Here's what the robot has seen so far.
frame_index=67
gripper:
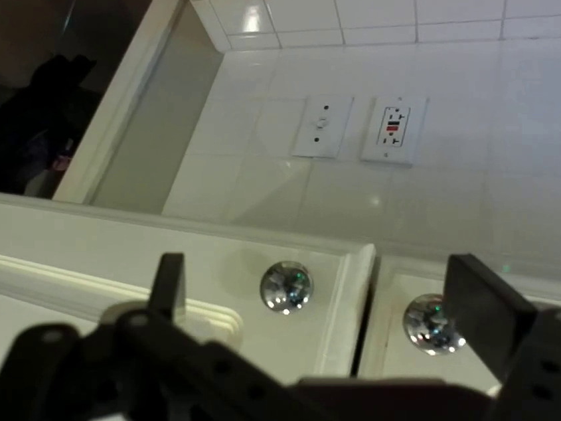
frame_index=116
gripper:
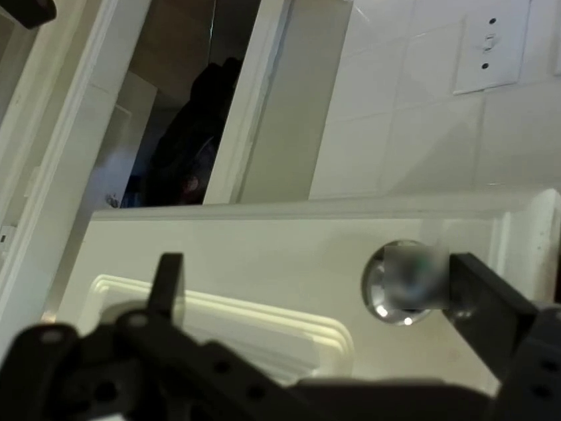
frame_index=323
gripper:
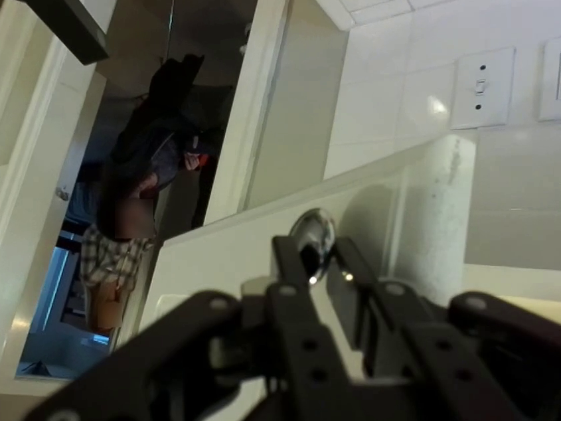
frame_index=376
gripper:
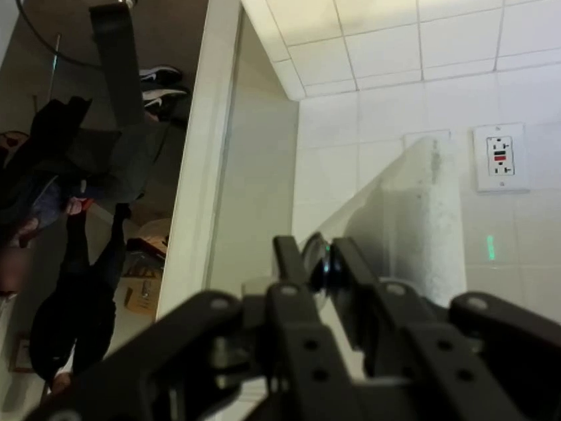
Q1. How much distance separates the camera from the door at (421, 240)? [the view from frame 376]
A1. about 7.1 inches

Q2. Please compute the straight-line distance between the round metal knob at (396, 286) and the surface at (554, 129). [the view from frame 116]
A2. about 16.9 inches

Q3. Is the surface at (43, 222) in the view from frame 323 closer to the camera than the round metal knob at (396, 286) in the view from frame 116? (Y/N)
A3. N

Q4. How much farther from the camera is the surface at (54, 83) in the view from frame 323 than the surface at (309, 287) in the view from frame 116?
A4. 52.5 inches

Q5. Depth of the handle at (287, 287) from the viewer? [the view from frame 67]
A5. about 10.9 inches

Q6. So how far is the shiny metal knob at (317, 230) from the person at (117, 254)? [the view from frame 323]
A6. about 128.1 inches

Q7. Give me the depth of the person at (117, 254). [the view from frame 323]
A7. about 127.0 inches

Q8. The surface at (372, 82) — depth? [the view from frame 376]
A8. about 36.0 inches

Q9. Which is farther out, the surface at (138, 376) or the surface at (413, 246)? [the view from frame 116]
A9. the surface at (413, 246)

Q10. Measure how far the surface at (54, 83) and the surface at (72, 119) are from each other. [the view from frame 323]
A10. about 5.1 inches

